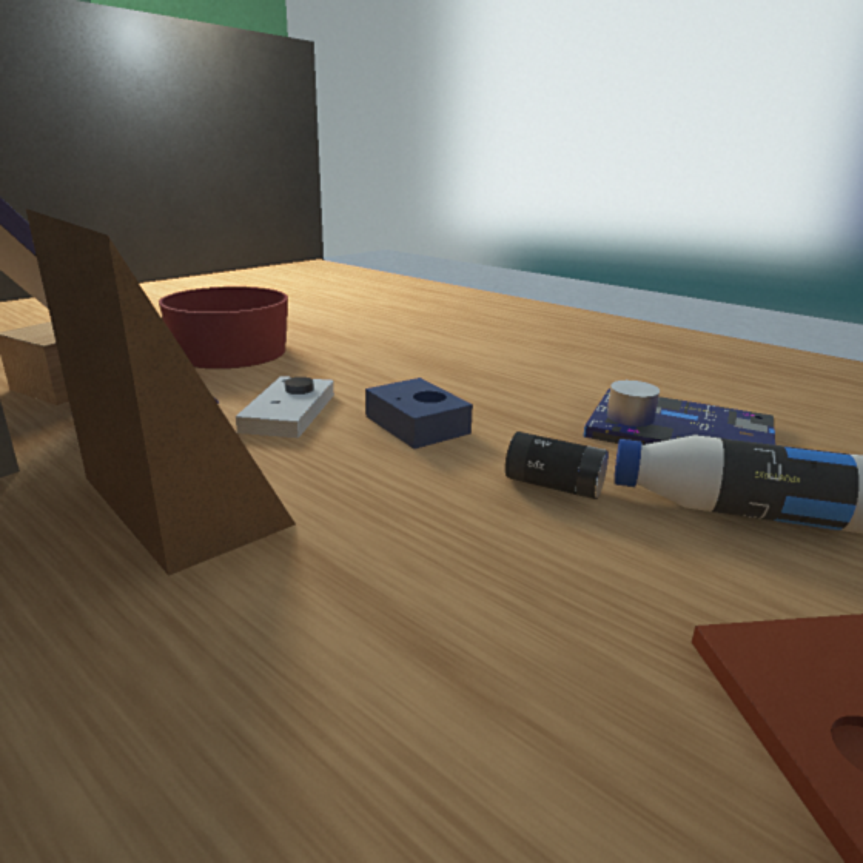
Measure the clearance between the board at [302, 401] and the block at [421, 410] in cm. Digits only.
4
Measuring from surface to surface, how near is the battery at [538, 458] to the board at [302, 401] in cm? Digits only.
17
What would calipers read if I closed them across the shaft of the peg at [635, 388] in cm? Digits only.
4
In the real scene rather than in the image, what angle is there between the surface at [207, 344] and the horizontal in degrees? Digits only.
83
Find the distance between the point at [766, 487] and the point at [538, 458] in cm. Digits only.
13
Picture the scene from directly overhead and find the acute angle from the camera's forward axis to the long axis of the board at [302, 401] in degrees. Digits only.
8
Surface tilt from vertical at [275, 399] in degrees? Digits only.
90
